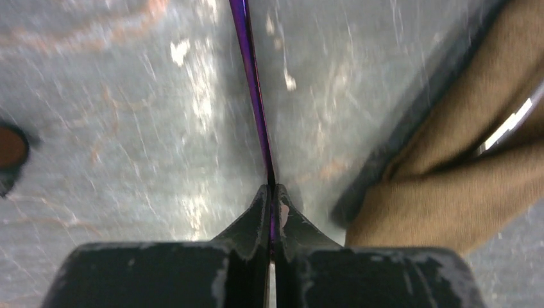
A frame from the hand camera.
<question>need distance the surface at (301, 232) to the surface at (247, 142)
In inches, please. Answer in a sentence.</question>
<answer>The surface at (247, 142) lies at a distance from the surface at (301, 232) of about 2.7 inches.</answer>
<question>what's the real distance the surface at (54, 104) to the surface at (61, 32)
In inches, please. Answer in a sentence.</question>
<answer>The surface at (54, 104) and the surface at (61, 32) sit about 1.3 inches from each other.</answer>
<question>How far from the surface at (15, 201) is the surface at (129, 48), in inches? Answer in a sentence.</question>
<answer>The actual distance between the surface at (129, 48) and the surface at (15, 201) is close to 4.6 inches.</answer>
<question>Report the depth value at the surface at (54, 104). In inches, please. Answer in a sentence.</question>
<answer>From where the picture was taken, the surface at (54, 104) is about 4.8 inches away.</answer>
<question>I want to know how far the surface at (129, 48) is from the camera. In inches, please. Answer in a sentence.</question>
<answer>Along the camera's viewing axis, the surface at (129, 48) is 4.4 inches out.</answer>
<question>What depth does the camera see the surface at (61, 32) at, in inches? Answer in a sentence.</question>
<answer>The surface at (61, 32) appears at a camera distance of 4.2 inches.</answer>
